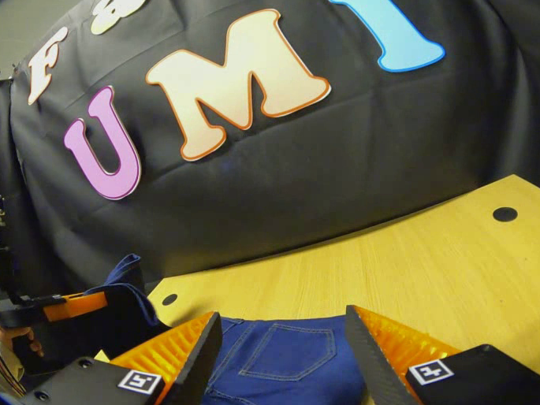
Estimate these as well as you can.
The point at x=281, y=183 is at a depth of 54.0 centimetres.
The picture puts the point at x=340, y=221 at a depth of 55.5 centimetres.
The picture puts the point at x=230, y=292 at a depth of 57.0 centimetres.
For the point at x=165, y=367 versus the point at x=244, y=161, closer to the camera is the point at x=165, y=367.
